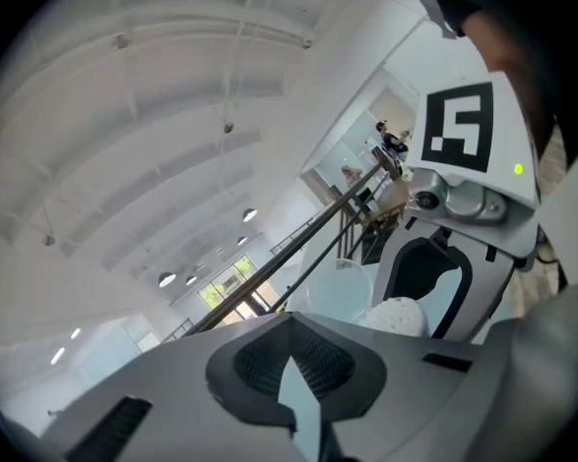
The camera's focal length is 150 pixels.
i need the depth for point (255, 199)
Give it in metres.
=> 5.76 metres
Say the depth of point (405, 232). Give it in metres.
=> 0.12 metres
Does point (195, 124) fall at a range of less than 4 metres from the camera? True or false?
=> True
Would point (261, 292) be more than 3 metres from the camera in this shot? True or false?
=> True
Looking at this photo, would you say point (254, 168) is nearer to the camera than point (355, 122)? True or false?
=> False
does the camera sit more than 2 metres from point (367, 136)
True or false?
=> True
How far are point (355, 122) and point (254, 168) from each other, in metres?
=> 3.42 metres
